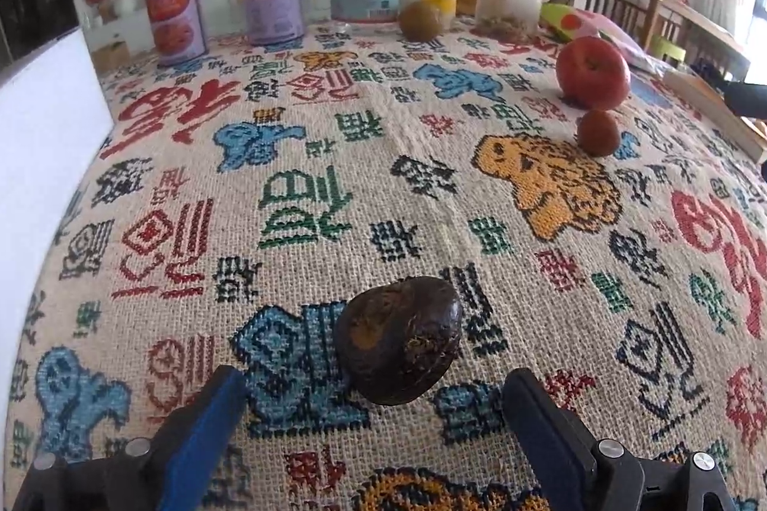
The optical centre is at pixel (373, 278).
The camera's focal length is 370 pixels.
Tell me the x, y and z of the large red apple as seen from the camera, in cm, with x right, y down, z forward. (17.6, -16.5, 21.9)
